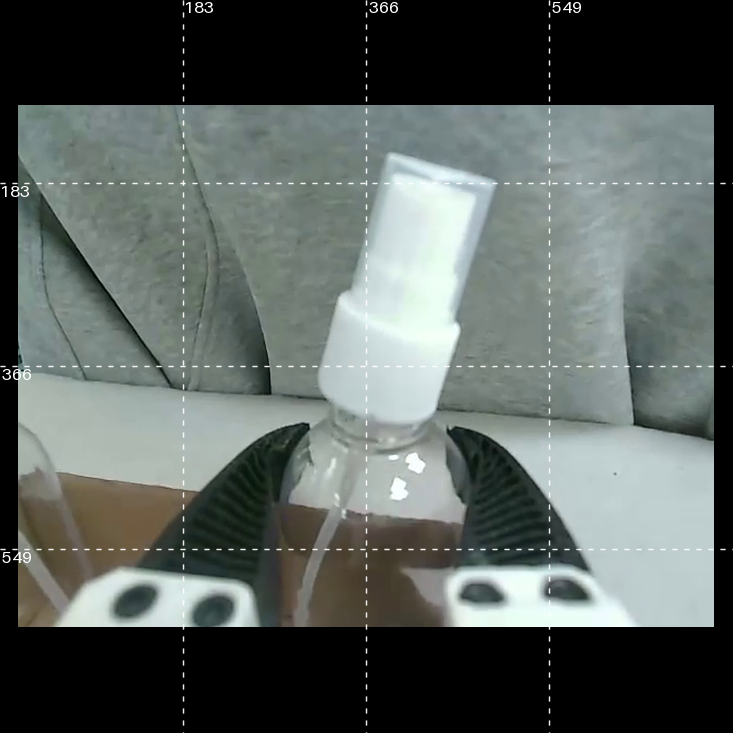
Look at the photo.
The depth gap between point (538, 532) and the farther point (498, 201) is 6 centimetres.
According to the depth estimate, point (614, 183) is 15 centimetres from the camera.
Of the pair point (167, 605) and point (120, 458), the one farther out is point (120, 458).
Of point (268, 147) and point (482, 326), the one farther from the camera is point (482, 326).
